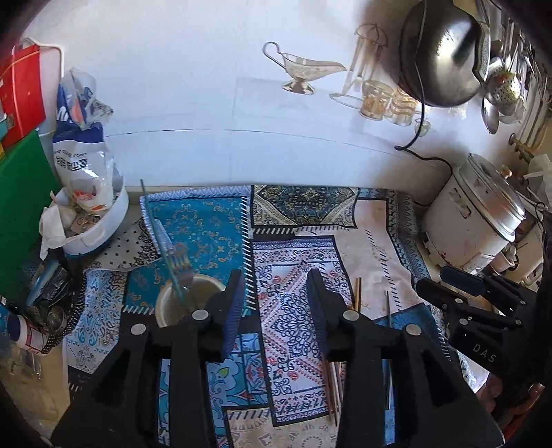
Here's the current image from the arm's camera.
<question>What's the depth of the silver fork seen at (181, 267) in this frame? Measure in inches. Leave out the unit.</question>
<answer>8.8</answer>
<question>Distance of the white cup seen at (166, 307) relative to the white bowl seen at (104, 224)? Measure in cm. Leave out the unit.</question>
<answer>17.3</answer>
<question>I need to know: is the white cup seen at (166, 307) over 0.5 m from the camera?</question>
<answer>No.</answer>
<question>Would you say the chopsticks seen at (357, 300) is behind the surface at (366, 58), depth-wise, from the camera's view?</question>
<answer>Yes.</answer>
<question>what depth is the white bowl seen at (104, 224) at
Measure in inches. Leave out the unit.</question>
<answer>9.8</answer>
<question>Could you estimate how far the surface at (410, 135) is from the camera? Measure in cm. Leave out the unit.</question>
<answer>36.1</answer>
